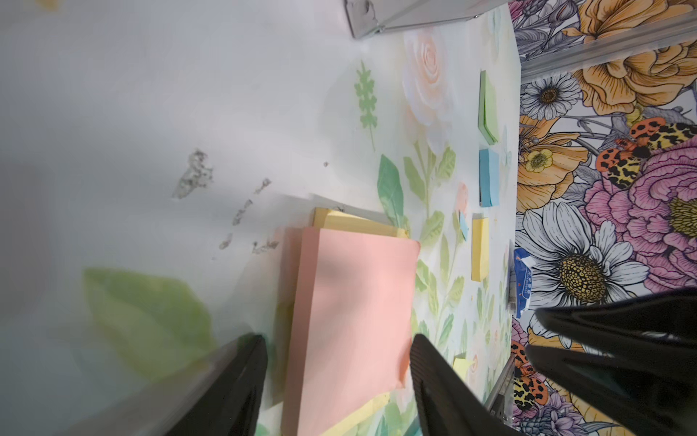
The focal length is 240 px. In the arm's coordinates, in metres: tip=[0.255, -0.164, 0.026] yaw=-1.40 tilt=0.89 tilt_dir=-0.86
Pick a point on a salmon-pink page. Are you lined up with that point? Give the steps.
Salmon-pink page: pixel (352, 327)
Going straight down, the gripper lands at: (335, 345)
Error right in the picture ≈ 0.011 m
Error up in the picture ≈ 0.003 m
Picture right, in the arm's axes = (cos(yaw), sin(yaw)) = (cos(-1.40), sin(-1.40)) = (0.170, -0.985)
Picture up, in the arm's axes = (-sin(yaw), cos(yaw)) = (0.985, 0.170)
Move = error right × picture right + error up × picture up = 0.011 × (0.170, -0.985) + 0.003 × (0.985, 0.170) = (0.005, -0.010) m
Goal = tip + move = (0.255, -0.164) + (0.005, -0.010) = (0.260, -0.174) m
Length of the move = √(0.005² + (-0.010)²) = 0.011 m
Lined up (within 0.02 m)? 0.011 < 0.02, so yes
